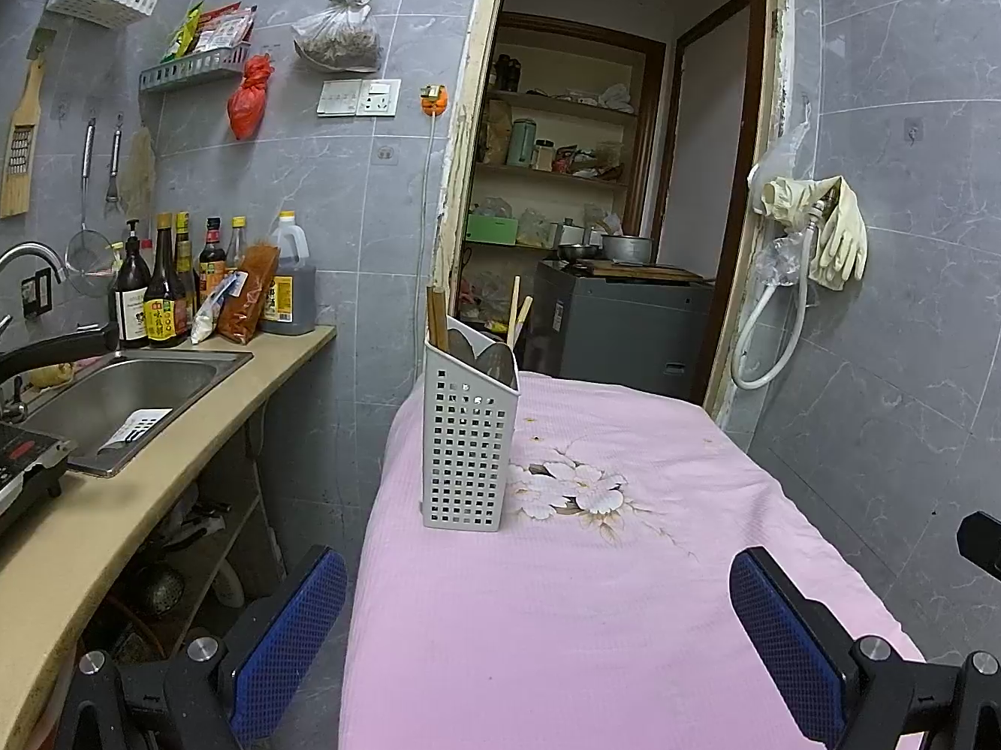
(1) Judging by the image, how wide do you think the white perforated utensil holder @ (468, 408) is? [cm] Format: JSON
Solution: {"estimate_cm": 7.1}
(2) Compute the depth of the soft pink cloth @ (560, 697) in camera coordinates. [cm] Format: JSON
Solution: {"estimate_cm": 25.7}
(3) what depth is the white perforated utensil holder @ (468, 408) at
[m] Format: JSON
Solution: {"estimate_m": 0.354}
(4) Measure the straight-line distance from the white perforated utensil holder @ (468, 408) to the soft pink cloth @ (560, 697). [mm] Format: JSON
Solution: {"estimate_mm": 220}
